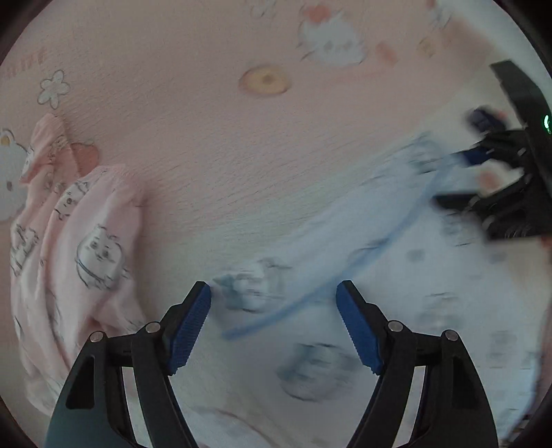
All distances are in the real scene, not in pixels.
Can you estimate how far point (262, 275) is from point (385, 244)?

8.5 centimeters.

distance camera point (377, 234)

13.5 centimeters.

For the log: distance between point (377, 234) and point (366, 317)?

7.4 centimeters.

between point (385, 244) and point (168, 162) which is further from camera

Point (168, 162).

